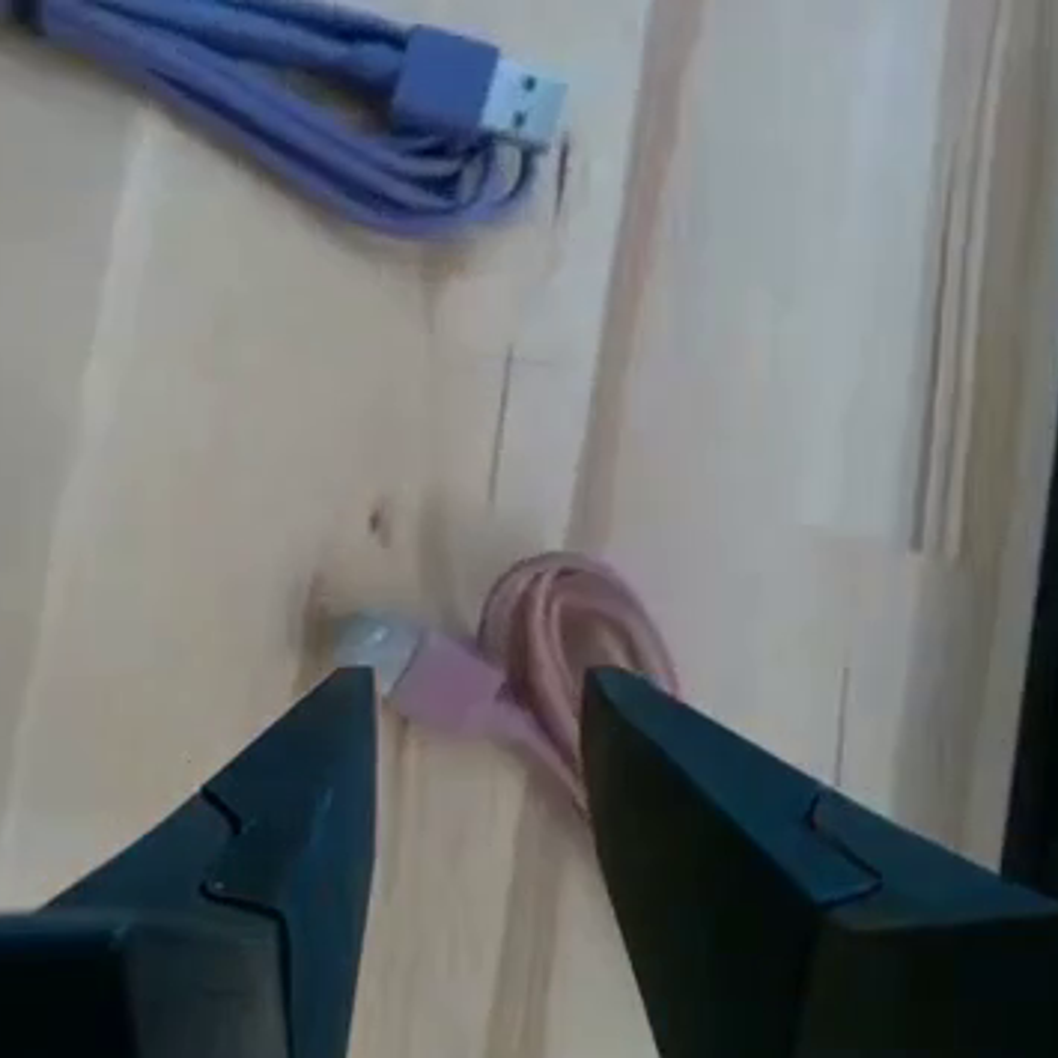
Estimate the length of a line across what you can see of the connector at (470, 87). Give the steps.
Actual span ≈ 2.8 cm
Endpoints: (400, 73), (560, 105)
Apparent span = sqrt((560 - 400)^2 + (105 - 73)^2) = 163 px
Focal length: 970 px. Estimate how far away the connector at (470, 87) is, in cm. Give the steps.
Depth = focal length * actual span / apparent span = 970 * 2.8 / 163 = 16.7 cm
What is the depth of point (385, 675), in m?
0.161
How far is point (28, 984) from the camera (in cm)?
3.5
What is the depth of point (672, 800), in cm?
7.8
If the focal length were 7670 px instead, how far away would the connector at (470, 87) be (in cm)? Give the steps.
Depth = focal length * actual span / apparent span = 7670 * 2.8 / 163 = 131.8 cm
